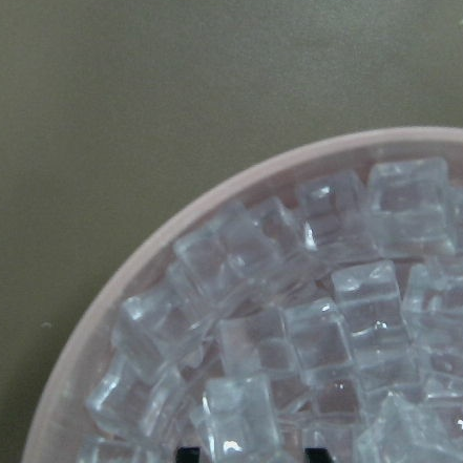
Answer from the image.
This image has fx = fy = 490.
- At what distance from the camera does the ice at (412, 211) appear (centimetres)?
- 13.5 cm
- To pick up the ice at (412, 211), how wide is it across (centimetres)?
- 2.4 cm
